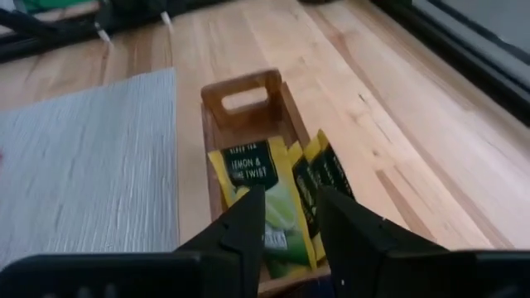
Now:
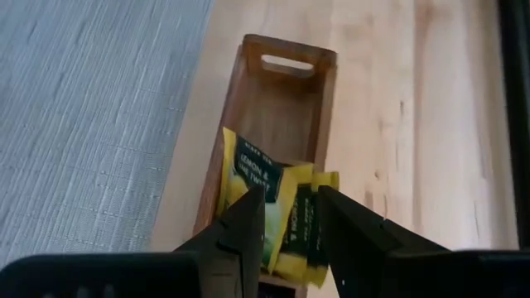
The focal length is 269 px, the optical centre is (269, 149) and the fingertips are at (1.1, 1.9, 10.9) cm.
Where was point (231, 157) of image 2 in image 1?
[226, 177]
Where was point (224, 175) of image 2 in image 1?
[227, 197]
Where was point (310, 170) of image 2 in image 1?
[298, 147]
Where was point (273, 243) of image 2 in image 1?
[299, 230]
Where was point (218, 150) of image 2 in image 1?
[213, 181]
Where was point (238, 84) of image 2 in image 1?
[210, 129]
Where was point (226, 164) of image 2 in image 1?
[225, 188]
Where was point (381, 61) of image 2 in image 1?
[325, 79]
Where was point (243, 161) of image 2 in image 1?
[235, 167]
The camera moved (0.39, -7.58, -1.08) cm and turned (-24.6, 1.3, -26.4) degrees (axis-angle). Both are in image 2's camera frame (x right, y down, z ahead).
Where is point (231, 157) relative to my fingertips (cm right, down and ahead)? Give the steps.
Match in image 1: (226, 177)
Lens distortion: small
Without the rotation = (226, 177) rotated by (24.6, -1.3, 26.4) degrees = (236, 36)
Shift in y = 36 - 157 = -121 px
Pixels from centre = 36 - 149 = -113 px
Depth = (focal length * move down - pixels from centre * move ahead) / shift = (269 * (-7.58) - (-113) * (-1.08)) / (-121) = (-2039.02 - 122.04) / (-121) = -2161.06 / (-121) = 17.9 cm
Right of the camera = (x - centre x) * depth / focal length = (231 - 269) * 17.9 / 269 = -2.5 cm
Down from the camera = (y - centre y) * depth / focal length = (157 - 149) * 17.9 / 269 = 0.5 cm
Offset = (right, down, depth) - fingertips = (-2.5, 0.5, 17.9) - (1.1, 1.9, 10.9) = (-3.6, -1.4, 7.0) cm
Between the fingers? no
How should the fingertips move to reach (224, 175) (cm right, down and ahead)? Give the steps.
Match in image 1: (227, 197)
Lens distortion: small
Without the rotation = (227, 197) rotated by (24.6, -1.3, 26.4) degrees = (229, 57)
Shift in y = 57 - 175 = -118 px
Pixels from centre = 57 - 149 = -92 px
Depth = (focal length * move down - pixels from centre * move ahead) / shift = (269 * (-7.58) - (-92) * (-1.08)) / (-118) = (-2039.02 - 99.36) / (-118) = -2138.38 / (-118) = 18.1 cm
Right of the camera = (x - centre x) * depth / focal length = (224 - 269) * 18.1 / 269 = -3.0 cm
Down from the camera = (y - centre y) * depth / focal length = (175 - 149) * 18.1 / 269 = 1.7 cm
Offset = (right, down, depth) - fingertips = (-3.0, 1.7, 18.1) - (1.1, 1.9, 10.9) = (-4.1, -0.2, 7.2) cm
Between the fingers? no
